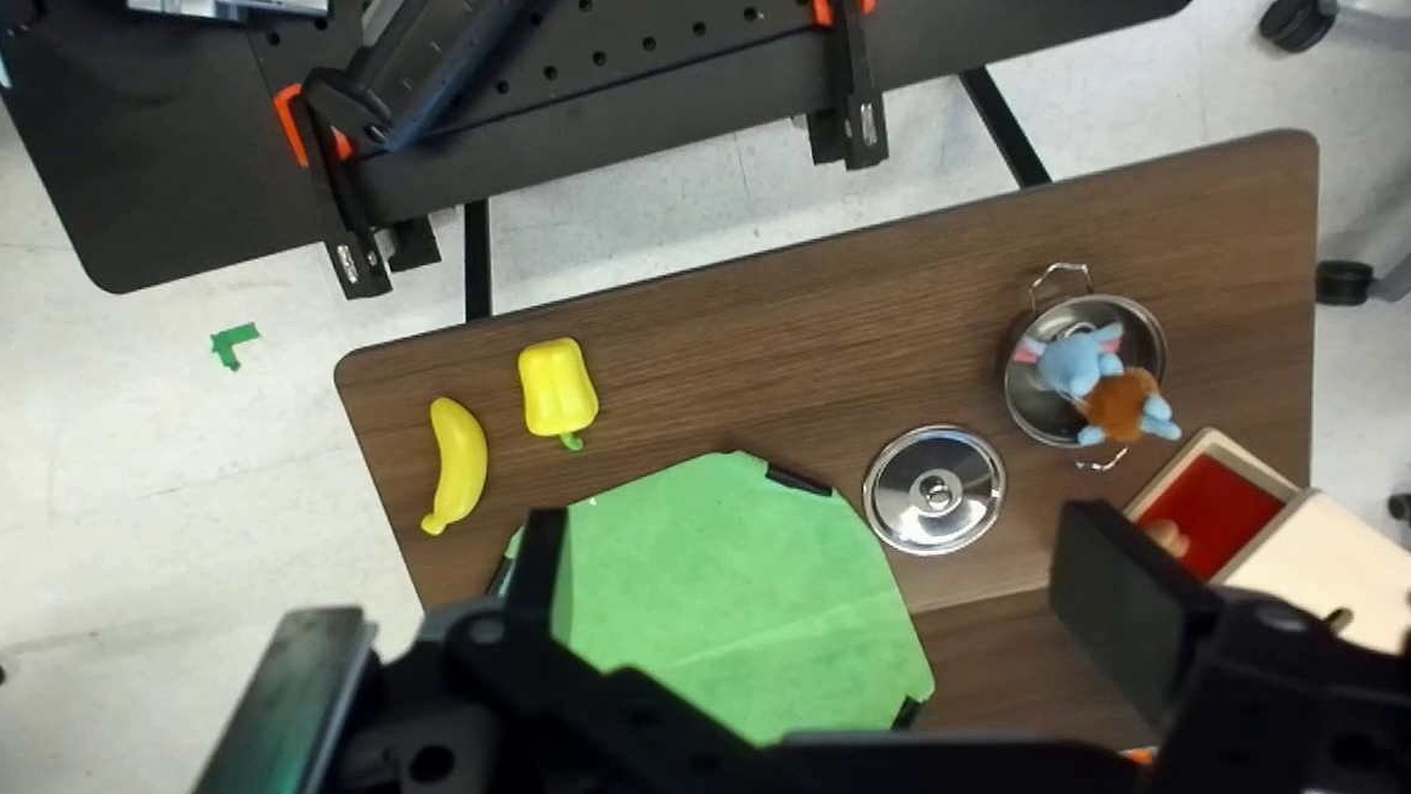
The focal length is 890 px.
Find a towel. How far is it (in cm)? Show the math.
Position in the image: (727, 583)
Endpoints: (569, 509), (933, 684)
Span in pixels = sqrt((933 - 569)^2 + (684 - 509)^2) = 404 px
Real span: about 29.3 cm
Distance = focal length * real span / span in pixels = 890 * 29.3 / 404 = 64.5 cm
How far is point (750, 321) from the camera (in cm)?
56.8
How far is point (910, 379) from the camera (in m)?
0.58
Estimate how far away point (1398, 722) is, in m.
0.11
